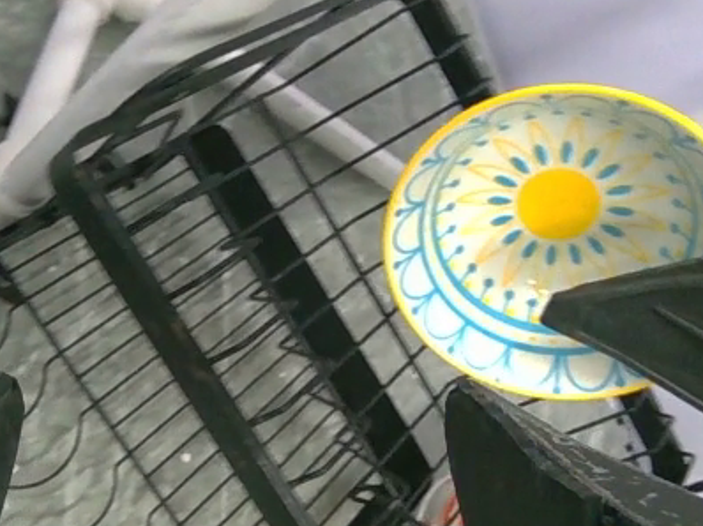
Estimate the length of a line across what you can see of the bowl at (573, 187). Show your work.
Physical size ~ 11.7 cm
Edge pixels: (456, 366), (659, 104)
Size in the image = sqrt((659 - 456)**2 + (366 - 104)**2) = 331 px
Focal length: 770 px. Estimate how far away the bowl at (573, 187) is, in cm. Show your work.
Distance from the camera = focal length * physical size / size in the image = 770 * 11.7 / 331 = 27.2 cm
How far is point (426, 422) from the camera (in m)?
0.614
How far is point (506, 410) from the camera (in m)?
0.122
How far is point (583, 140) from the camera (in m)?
0.257
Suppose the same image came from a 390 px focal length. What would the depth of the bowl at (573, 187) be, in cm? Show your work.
Distance from the camera = focal length * physical size / size in the image = 390 * 11.7 / 331 = 13.8 cm
